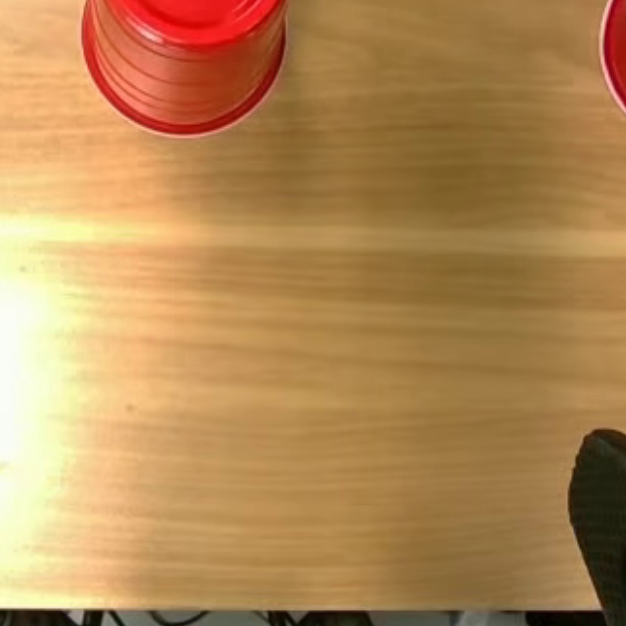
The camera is 35.7 cm above the table.
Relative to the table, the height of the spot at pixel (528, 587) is 0.0 cm.
